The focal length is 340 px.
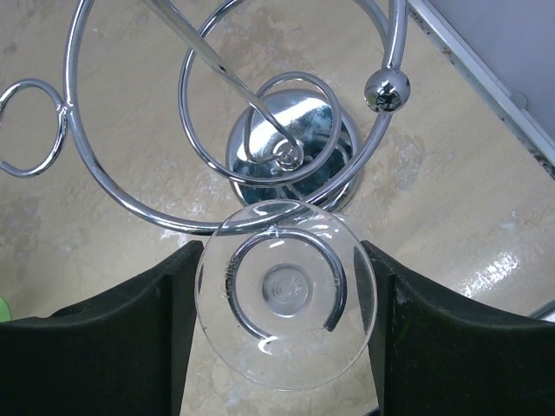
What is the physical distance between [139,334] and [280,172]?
0.281 meters

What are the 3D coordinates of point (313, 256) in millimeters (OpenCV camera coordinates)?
(11, 16, 124)

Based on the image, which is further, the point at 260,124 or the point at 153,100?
the point at 153,100

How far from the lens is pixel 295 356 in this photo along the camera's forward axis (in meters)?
0.120

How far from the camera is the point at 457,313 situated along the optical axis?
71 mm

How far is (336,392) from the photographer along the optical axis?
0.357 meters

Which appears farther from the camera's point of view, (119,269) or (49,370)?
(119,269)

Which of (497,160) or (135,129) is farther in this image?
(135,129)

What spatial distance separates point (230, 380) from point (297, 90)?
327 millimetres

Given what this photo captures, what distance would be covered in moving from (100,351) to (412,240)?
325 mm

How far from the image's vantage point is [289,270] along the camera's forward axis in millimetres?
125

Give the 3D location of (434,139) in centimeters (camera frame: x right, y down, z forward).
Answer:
(15.1, -7.4, 34.0)

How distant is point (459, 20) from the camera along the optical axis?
0.361m

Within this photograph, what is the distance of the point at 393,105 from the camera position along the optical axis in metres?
0.103

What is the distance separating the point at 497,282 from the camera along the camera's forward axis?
1.067ft

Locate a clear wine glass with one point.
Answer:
[287, 295]

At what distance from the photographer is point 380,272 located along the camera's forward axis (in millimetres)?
111

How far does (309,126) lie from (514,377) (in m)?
0.315
